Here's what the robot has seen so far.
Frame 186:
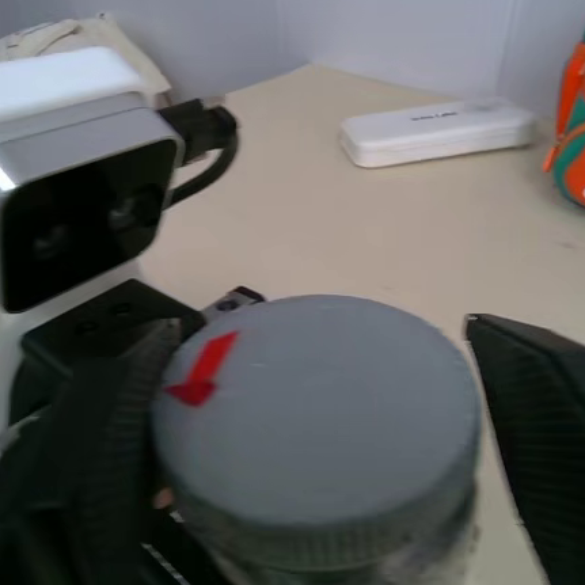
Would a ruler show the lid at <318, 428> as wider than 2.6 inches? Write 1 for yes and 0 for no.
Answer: 0
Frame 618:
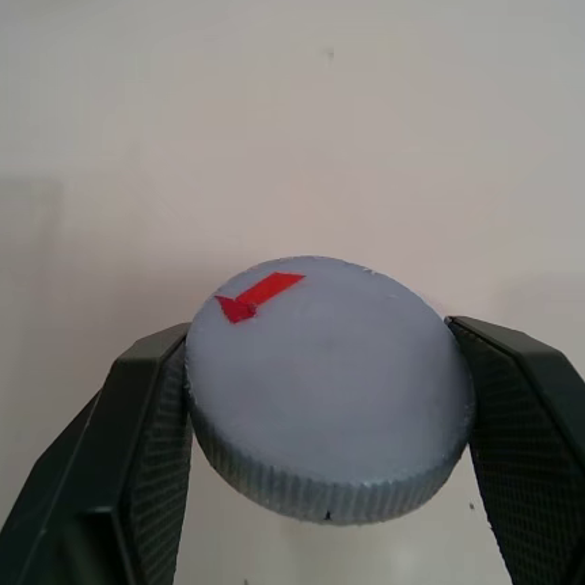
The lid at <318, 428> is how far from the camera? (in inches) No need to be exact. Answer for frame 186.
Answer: 3
